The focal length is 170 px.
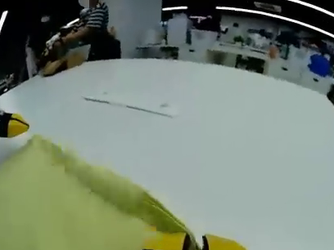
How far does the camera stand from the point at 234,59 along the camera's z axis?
421.5 cm

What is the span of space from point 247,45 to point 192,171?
563.7cm

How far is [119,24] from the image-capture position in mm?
2337

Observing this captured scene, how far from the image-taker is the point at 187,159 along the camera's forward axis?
215 mm

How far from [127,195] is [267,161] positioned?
7.10 inches

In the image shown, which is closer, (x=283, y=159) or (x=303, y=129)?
(x=283, y=159)

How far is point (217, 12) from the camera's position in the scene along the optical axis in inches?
173.17

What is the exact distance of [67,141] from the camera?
26.6cm

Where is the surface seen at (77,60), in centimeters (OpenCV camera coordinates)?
(-72.9, -54.5, 120.1)

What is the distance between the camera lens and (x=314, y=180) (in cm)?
16.0

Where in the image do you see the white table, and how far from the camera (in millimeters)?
(273, 156), 210 millimeters

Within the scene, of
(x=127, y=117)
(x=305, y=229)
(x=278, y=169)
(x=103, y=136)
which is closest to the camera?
(x=305, y=229)

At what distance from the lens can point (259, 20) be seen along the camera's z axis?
411.4 centimetres

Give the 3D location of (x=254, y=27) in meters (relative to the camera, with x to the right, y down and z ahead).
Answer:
(2.493, -3.171, 4.272)

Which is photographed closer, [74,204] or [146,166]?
[74,204]

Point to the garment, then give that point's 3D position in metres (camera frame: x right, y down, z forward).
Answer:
(52,229), at (-0.122, 0.096, 0.123)

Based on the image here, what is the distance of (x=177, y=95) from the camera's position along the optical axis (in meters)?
0.421

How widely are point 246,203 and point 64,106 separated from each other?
1.549 ft

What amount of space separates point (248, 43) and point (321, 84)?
12.465 feet
